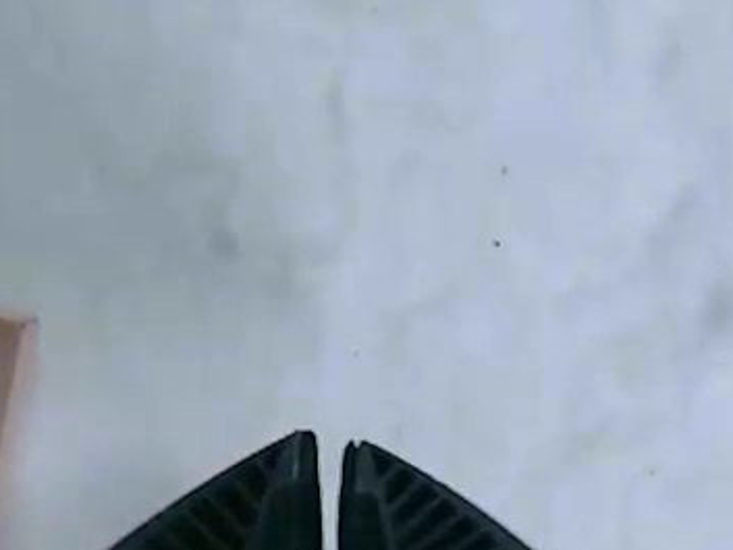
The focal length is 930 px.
Query: So is pixel x=507, y=96 further from the camera than 0.32 metres, would you say? Write 1 for yes and 0 for no.
Result: 0
Query: Compute the depth of pixel x=354, y=235 in camera coordinates.
Result: ~0.161 metres
Query: how far is pixel x=665, y=90 from pixel x=590, y=441 in real life
Result: ~0.061 metres
Query: Range to pixel x=665, y=90?
Result: ~0.161 metres
Query: What's the 3D distance pixel x=354, y=235 to pixel x=690, y=279?
Result: ~0.059 metres
